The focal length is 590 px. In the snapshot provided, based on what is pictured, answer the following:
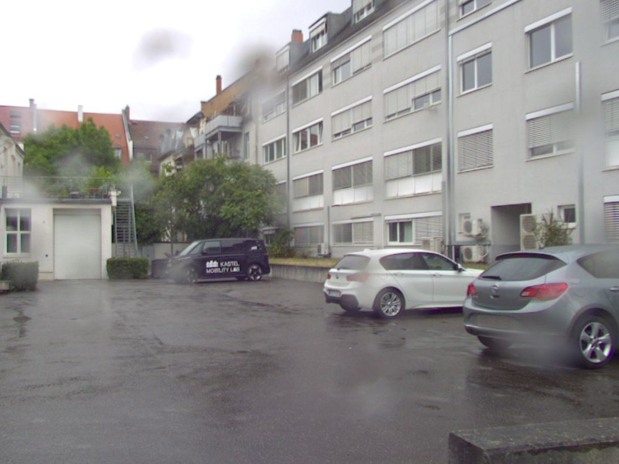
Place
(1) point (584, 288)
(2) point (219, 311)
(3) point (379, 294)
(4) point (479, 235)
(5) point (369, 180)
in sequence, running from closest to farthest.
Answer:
(1) point (584, 288)
(3) point (379, 294)
(2) point (219, 311)
(4) point (479, 235)
(5) point (369, 180)

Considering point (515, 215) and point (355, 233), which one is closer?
point (515, 215)

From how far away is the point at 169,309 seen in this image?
14279 mm

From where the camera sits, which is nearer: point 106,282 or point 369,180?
point 106,282

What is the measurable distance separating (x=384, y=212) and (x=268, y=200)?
30.9ft

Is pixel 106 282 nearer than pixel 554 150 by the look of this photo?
No

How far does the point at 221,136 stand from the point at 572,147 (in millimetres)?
30630

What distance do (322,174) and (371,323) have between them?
2379 cm

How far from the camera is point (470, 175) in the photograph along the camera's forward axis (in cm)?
2449

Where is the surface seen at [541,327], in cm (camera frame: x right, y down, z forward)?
(274, 112, 760)

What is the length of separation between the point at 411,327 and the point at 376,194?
1834 cm

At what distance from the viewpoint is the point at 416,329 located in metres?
12.7

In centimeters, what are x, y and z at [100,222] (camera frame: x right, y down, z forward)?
(-1076, -48, 2917)

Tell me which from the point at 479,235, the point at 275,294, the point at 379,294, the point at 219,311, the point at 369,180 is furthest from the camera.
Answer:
the point at 369,180

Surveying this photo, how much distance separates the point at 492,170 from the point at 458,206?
2.21 metres

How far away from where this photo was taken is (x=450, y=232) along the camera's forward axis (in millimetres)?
25471

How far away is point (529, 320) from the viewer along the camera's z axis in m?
7.79

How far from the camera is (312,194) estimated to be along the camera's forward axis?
36.8 meters

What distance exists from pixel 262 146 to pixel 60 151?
79.2 ft

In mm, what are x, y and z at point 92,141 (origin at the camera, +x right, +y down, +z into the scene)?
(-22853, -9334, 59231)

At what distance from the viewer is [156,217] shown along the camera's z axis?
3608 centimetres

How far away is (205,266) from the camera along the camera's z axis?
81.5 ft

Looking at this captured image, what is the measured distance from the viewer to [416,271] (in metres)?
12.9
